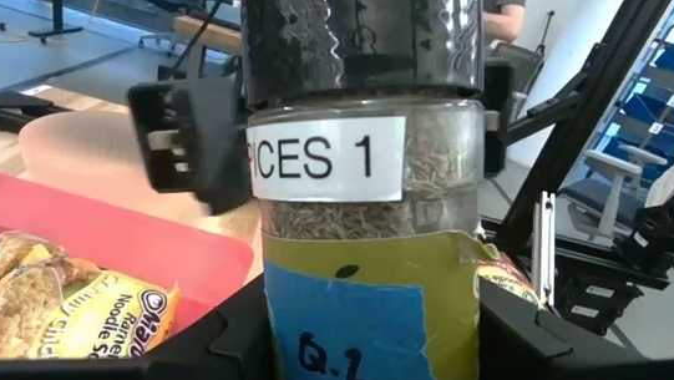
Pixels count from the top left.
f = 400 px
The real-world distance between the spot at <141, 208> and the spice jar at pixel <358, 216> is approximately 38.3 centimetres.
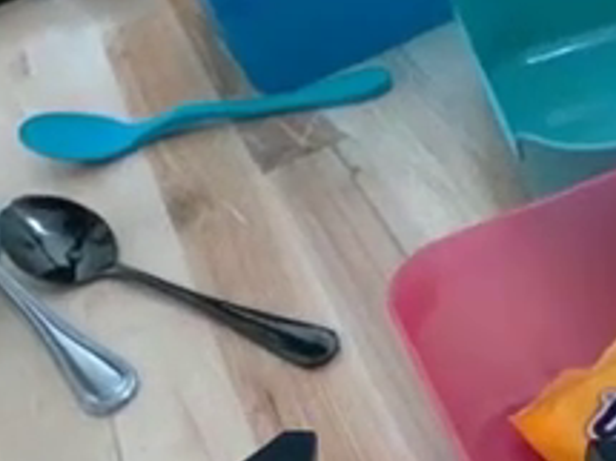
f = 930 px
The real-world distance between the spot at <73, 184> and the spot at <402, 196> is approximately 16.4 centimetres.
